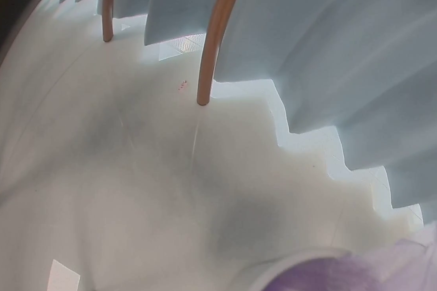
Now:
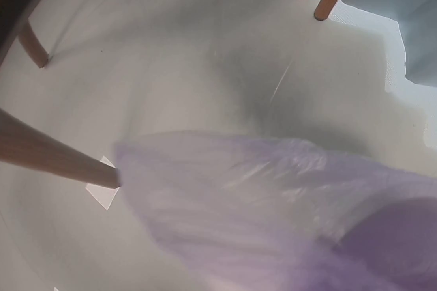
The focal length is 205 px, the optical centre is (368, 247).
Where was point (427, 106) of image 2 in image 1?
[323, 144]
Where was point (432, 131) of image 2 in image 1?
[333, 164]
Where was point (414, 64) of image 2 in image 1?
[294, 117]
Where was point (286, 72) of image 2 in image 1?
[191, 165]
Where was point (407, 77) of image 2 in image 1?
[291, 131]
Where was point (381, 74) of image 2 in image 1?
[273, 133]
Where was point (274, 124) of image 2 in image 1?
[195, 213]
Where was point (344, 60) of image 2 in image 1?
[237, 134]
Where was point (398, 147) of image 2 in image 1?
[306, 191]
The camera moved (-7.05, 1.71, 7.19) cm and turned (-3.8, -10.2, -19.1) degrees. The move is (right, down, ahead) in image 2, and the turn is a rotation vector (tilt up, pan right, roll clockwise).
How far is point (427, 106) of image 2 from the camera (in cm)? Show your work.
In image 1: (323, 144)
Lens distortion: too large to triangulate
Depth by eye ≈ 41.1 cm
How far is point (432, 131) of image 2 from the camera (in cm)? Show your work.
In image 1: (333, 164)
Lens distortion: too large to triangulate
Depth by eye ≈ 43.4 cm
